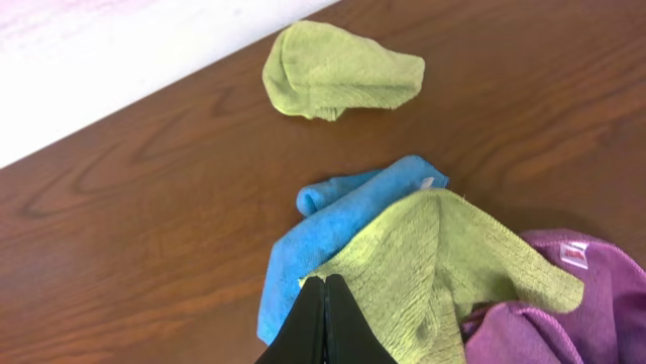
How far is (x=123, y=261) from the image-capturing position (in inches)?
16.21

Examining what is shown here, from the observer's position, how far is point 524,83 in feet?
1.20

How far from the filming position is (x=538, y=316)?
0.752 ft

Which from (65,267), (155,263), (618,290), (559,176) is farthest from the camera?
(65,267)

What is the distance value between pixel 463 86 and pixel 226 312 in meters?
0.37

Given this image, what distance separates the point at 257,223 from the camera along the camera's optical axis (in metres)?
0.39

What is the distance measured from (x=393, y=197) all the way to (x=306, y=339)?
10.41 inches

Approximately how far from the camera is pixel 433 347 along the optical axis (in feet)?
0.89

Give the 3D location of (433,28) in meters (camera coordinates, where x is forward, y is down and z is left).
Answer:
(0.423, -0.197, -0.147)

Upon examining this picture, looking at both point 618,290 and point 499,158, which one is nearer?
point 618,290

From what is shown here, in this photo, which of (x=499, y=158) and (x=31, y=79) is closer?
(x=499, y=158)

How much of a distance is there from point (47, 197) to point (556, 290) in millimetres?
639

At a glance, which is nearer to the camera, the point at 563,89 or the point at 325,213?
the point at 325,213

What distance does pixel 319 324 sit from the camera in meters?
0.07

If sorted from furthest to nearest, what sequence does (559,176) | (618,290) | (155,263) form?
1. (155,263)
2. (559,176)
3. (618,290)

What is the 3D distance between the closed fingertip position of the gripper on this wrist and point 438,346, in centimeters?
22.6

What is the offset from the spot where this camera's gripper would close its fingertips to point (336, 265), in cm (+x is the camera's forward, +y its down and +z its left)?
(18.8, 3.8, -1.5)

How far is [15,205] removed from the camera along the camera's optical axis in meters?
0.49

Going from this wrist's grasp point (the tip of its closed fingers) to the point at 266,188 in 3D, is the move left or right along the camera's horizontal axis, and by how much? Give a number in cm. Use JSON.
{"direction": "left", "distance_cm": 6.4}

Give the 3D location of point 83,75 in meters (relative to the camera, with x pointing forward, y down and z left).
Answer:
(0.460, -0.149, 0.336)

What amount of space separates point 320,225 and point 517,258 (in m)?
0.16

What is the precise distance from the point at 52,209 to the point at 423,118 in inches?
20.90

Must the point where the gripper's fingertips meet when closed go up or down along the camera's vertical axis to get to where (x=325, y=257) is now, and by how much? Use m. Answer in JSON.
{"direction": "down", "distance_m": 0.032}

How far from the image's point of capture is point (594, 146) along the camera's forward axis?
323 mm

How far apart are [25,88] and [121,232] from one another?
246 mm

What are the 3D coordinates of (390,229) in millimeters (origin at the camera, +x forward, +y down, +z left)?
(291, 43, -62)

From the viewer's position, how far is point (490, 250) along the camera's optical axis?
10.94 inches
